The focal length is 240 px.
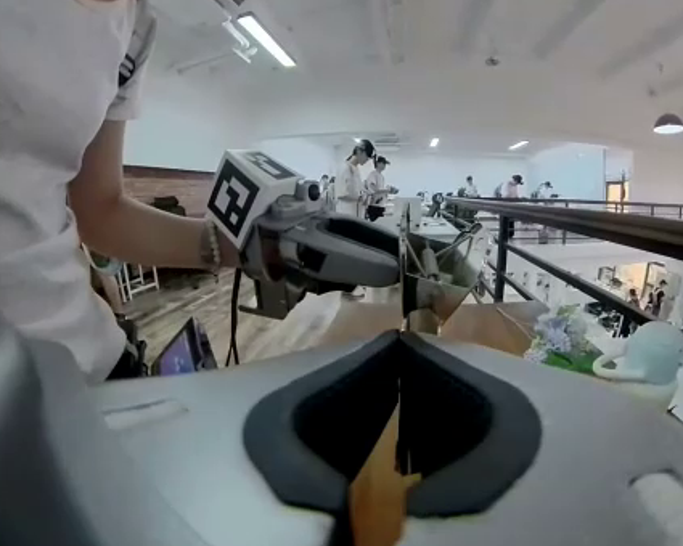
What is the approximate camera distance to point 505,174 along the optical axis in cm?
342.0

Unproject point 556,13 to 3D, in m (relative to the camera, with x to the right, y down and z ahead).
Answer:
(2.455, -3.054, 1.083)

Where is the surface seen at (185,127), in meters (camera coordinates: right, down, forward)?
(-2.591, -2.102, 3.231)

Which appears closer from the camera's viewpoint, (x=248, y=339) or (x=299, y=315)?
(x=248, y=339)

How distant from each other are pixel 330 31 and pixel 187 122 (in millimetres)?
2616

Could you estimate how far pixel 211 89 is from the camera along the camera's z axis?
132.91 inches

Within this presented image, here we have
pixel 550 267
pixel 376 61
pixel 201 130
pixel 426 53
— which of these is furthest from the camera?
pixel 201 130

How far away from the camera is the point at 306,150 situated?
4.490 meters

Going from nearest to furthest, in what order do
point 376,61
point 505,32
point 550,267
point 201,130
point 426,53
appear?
point 550,267 < point 505,32 < point 426,53 < point 376,61 < point 201,130

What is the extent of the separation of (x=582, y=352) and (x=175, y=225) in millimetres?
626

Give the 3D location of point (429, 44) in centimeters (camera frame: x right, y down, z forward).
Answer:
(116.8, -340.0, 244.4)

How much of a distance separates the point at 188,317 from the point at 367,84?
4076 millimetres

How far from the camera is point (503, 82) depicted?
2.414 meters

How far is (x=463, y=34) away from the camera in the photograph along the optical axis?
2066 millimetres

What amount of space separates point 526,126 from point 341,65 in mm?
3299

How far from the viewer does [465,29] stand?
196.0 centimetres

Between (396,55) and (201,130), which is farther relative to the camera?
(201,130)

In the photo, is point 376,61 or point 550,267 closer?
point 550,267

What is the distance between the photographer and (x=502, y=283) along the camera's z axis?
3.926 feet

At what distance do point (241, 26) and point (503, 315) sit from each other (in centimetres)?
333.5

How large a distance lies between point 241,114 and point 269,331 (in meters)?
4.163

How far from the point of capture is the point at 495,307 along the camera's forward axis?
61.9 cm

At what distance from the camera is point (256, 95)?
3.820 m
